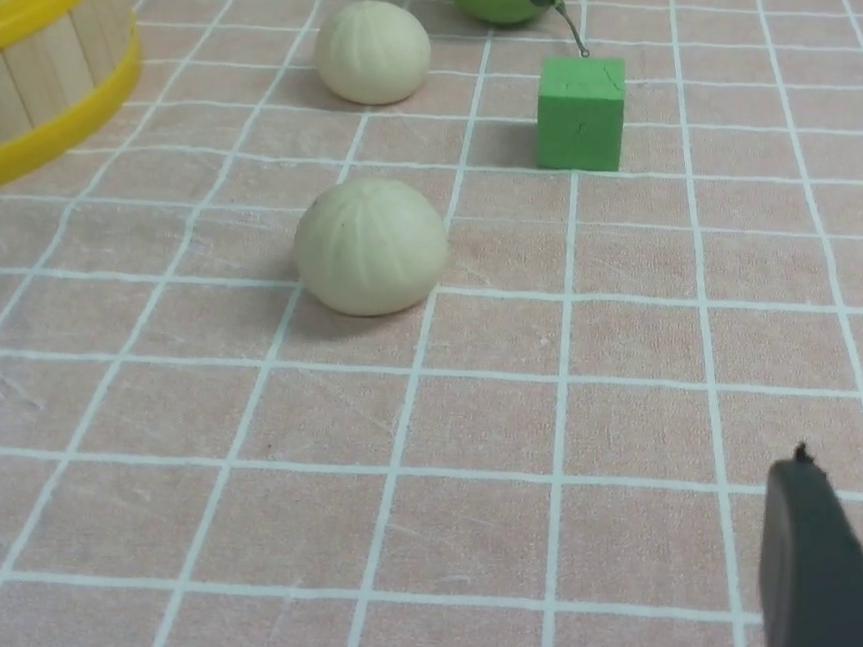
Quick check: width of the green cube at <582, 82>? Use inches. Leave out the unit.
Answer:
1.4
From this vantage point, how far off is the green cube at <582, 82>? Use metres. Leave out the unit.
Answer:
0.384
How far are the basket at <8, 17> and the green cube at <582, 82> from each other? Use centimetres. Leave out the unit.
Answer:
23.1
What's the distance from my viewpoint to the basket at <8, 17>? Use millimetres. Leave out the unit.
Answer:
362
